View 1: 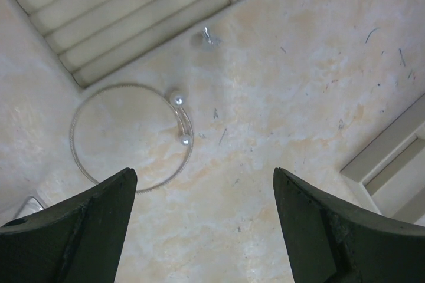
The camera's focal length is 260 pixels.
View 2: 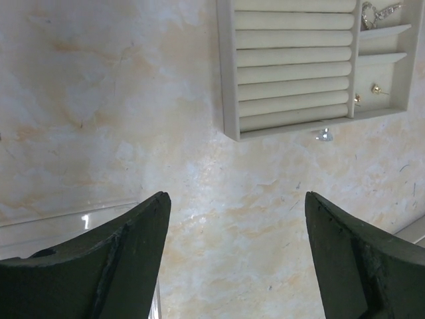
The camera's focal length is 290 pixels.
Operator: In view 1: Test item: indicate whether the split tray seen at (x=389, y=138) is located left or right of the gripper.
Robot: Right
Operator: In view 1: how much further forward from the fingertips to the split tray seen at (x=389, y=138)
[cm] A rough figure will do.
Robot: 12 centimetres
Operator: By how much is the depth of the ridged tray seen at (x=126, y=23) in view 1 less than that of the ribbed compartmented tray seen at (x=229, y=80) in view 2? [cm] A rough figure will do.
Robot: 6 centimetres
